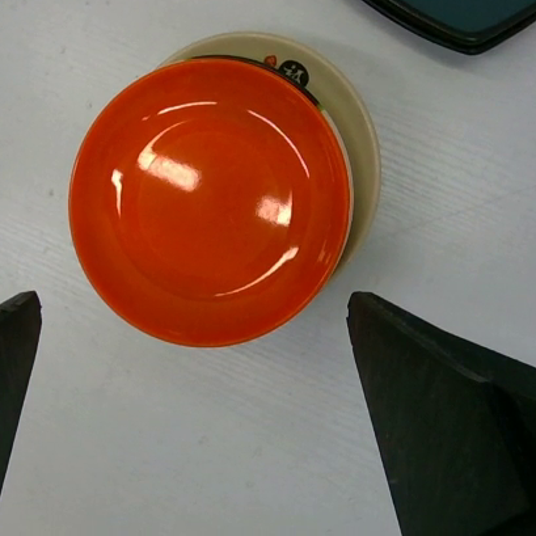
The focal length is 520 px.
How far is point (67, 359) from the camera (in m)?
0.348
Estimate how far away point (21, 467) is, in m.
0.361
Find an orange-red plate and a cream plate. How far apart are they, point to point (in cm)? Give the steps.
Orange-red plate: pixel (209, 198), depth ≈ 26.5 cm
Cream plate: pixel (364, 150), depth ≈ 25.3 cm
Gap in the image plane ≈ 8.0 cm
Depth gap = 26.5 - 25.3 = 1.2 cm
Distance = sqrt(gap in the image plane^2 + depth gap^2) = sqrt(8.0^2 + 1.2^2) = 8.1 cm
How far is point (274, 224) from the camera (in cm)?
25.8
